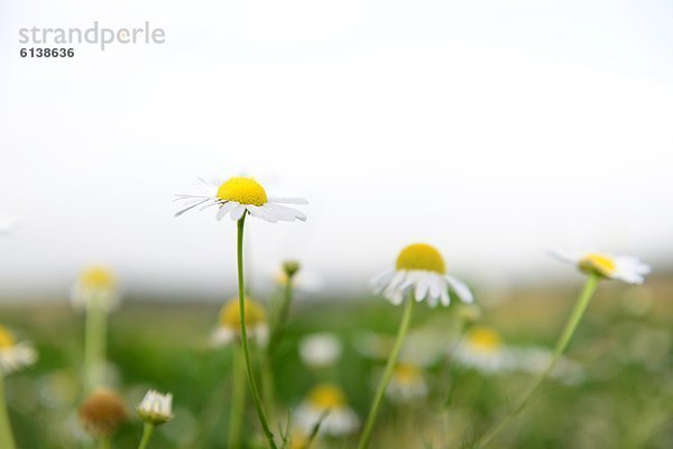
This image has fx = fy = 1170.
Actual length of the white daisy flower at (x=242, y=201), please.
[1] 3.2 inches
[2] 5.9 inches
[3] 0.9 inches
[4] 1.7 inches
3

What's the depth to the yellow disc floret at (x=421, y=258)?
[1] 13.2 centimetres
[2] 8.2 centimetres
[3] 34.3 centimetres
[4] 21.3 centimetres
4

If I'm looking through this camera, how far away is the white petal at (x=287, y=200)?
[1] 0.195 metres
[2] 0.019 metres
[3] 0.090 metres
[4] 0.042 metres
1

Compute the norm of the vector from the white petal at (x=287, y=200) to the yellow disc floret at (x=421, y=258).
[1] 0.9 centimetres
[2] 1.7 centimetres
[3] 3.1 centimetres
3

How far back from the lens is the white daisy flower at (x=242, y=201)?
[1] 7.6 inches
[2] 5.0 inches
1

